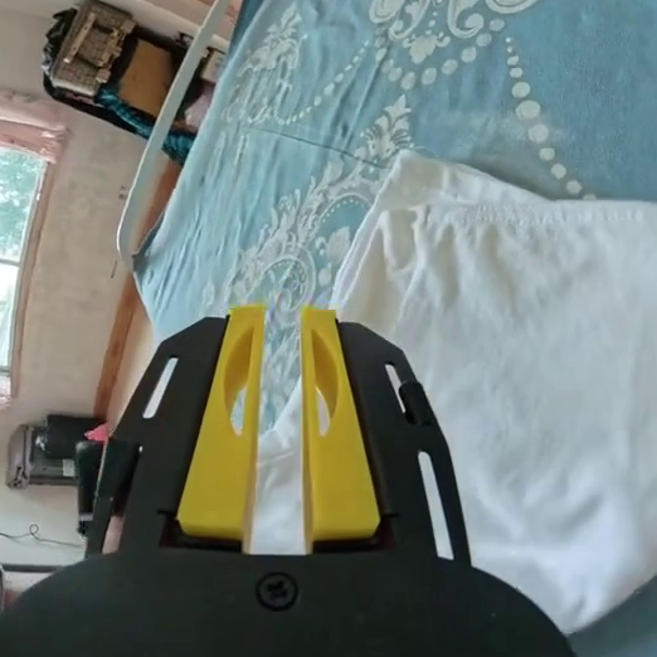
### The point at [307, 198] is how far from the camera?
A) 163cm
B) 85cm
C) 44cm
C) 44cm

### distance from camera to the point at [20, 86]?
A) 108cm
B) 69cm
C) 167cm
C) 167cm

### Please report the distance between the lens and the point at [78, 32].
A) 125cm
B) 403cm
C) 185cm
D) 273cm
A) 125cm

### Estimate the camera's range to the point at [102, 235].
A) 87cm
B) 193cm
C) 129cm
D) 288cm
D) 288cm

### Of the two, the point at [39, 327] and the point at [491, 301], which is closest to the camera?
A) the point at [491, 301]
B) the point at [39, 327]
A) the point at [491, 301]

